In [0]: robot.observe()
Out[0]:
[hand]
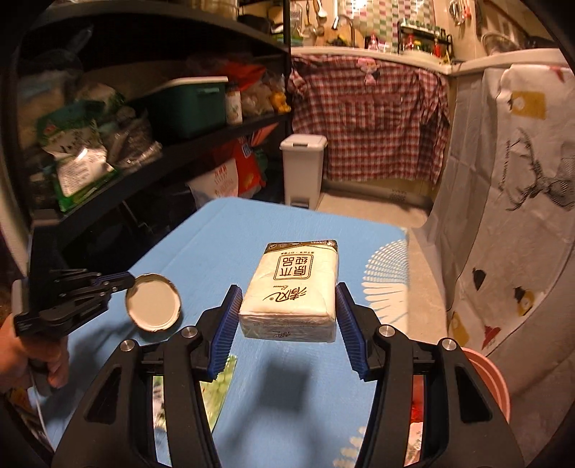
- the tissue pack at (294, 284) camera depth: 4.7 inches
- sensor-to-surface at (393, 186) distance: 44.8 inches
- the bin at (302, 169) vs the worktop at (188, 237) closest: the worktop
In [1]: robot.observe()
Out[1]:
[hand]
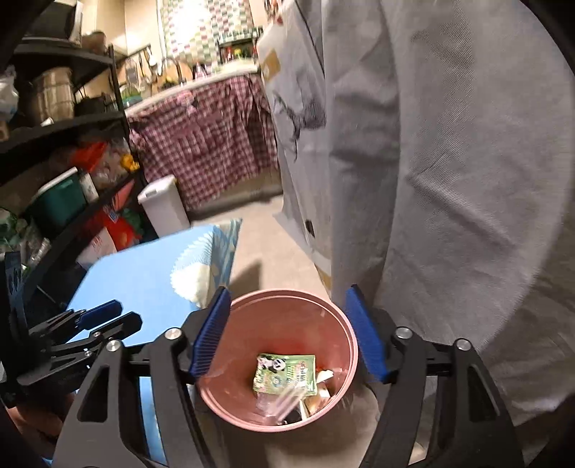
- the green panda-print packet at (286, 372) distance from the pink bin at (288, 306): 5.9 inches
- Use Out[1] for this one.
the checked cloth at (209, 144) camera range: 43.4 inches
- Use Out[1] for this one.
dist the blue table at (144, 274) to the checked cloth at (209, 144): 35.4 inches
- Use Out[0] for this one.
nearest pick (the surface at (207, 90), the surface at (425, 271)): the surface at (207, 90)
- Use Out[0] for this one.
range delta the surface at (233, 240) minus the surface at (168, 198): -6.0 inches
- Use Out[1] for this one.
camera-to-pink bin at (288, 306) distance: 15.7 inches
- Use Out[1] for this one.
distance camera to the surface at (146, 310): 13.4 inches
